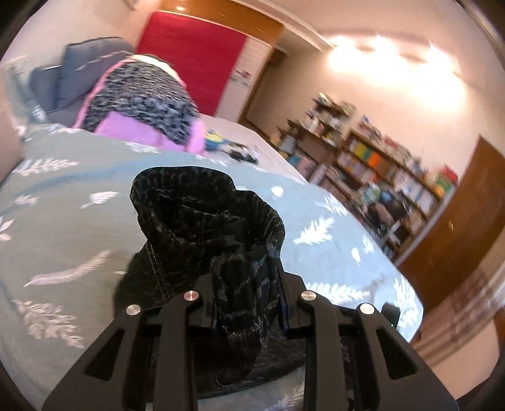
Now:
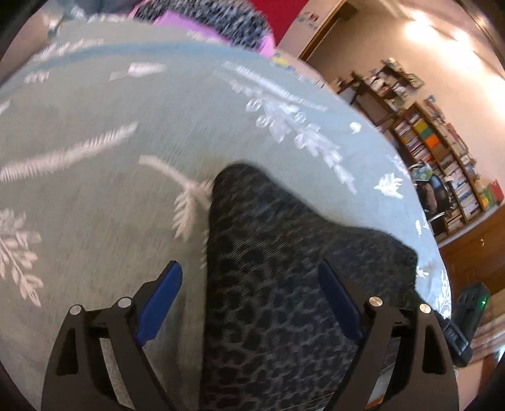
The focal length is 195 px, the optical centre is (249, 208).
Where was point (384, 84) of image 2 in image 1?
[319, 122]
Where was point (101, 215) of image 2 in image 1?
[105, 304]
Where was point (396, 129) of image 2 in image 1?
[338, 161]
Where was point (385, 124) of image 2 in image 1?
[327, 161]
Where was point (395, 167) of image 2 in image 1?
[326, 209]
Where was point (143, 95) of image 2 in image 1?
[107, 222]
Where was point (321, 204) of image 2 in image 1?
hidden
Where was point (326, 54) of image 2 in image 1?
[263, 107]
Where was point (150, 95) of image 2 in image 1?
[111, 221]
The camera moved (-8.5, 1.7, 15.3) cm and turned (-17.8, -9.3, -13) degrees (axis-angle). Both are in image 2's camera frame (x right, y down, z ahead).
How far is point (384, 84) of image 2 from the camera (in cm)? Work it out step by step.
In image 1: (319, 122)
Lens distortion: too large to triangulate
Depth ≈ 192.9 cm
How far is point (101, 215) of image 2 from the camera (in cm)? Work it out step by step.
In image 1: (105, 304)
Lens distortion: too large to triangulate
Depth ≈ 12.5 cm
